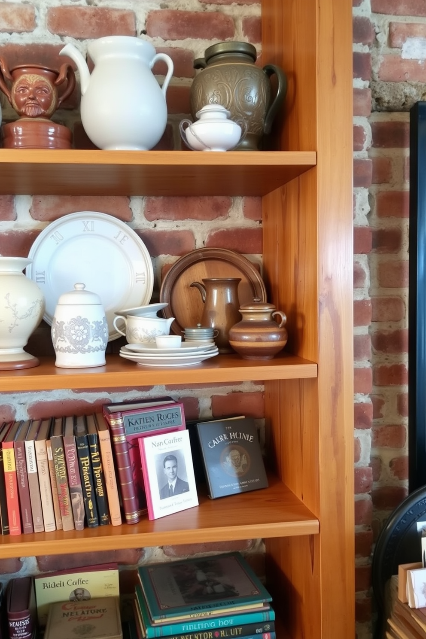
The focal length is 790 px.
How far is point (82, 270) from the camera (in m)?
1.67
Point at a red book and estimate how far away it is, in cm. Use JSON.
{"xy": [128, 444], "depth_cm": 153.1}
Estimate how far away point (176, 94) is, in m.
1.72
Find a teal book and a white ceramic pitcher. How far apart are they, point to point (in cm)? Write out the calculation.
Teal book: at (202, 588), depth: about 160.9 cm
White ceramic pitcher: at (122, 93), depth: about 147.4 cm
Offset in the image plane: about 98.0 cm
Depth offset = 160.9 - 147.4 = 13.5 cm
Distance = sqrt(offset in the image plane^2 + depth offset^2) = sqrt(98.0^2 + 13.5^2) = 98.9 cm
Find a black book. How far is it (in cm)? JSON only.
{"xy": [86, 471], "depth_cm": 150.5}
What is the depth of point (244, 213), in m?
1.76
